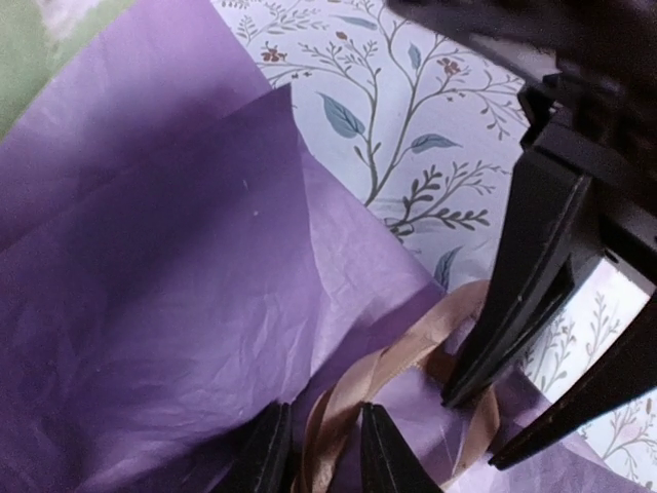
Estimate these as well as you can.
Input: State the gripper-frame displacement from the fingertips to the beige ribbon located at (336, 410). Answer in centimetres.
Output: Right: 0.3 cm / up: 0.6 cm / back: 0.1 cm.
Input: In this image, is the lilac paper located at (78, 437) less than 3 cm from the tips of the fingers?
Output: No.
